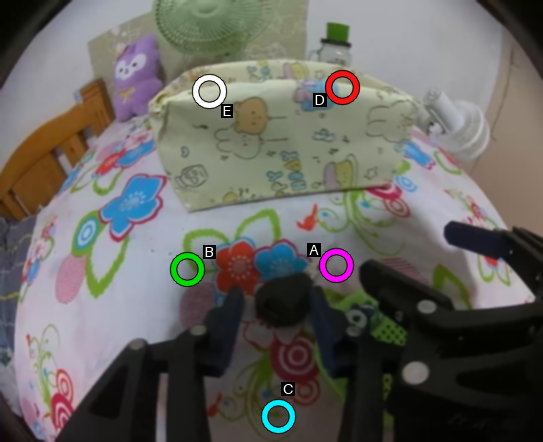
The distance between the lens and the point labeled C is 84 millimetres.
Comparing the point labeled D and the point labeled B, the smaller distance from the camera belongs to the point labeled D.
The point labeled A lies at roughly 140 millimetres from the camera.
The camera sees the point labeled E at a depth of 88 millimetres.
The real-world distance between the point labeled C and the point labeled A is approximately 106 millimetres.
